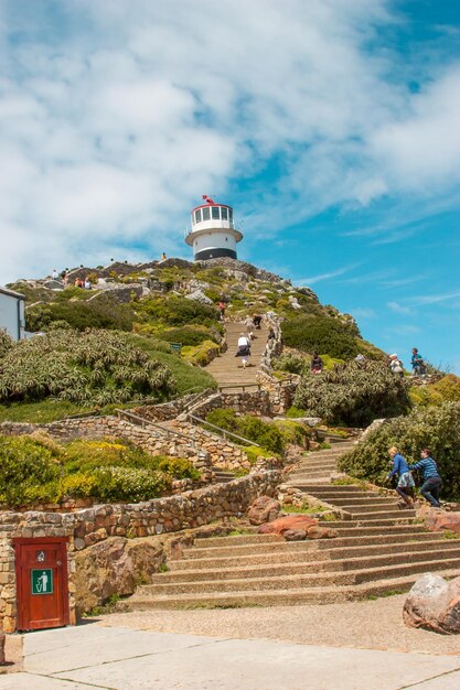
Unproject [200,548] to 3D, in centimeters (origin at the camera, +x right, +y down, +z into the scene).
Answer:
(-56, 386, 1377)

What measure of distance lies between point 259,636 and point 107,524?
15.6 feet

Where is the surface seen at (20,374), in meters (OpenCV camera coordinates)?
(-7.10, 0.99, 24.61)

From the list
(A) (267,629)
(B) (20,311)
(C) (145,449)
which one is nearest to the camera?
(A) (267,629)

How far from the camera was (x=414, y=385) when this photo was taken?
34.2 meters

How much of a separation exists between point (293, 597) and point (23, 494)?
19.2ft

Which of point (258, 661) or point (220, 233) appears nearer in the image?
point (258, 661)

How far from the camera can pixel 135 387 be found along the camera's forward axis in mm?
24969

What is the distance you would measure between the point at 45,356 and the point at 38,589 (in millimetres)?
16192

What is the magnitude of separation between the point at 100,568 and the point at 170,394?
13.5 meters

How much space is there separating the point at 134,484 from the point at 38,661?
21.3ft

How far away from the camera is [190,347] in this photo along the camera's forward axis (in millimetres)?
37656

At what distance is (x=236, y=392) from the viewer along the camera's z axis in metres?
25.3

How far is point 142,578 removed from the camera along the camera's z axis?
41.4 ft

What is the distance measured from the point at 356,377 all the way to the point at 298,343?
572 inches

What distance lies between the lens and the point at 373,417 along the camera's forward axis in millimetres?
26359

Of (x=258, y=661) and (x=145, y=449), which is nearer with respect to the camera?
(x=258, y=661)

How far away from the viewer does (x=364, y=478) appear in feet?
61.2

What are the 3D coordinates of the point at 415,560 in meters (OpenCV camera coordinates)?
(3.34, 3.89, 13.09)

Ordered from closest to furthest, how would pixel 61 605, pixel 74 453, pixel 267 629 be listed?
pixel 267 629
pixel 61 605
pixel 74 453

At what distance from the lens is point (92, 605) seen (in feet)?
38.5

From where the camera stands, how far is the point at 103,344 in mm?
26625

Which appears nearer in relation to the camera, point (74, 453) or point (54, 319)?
point (74, 453)
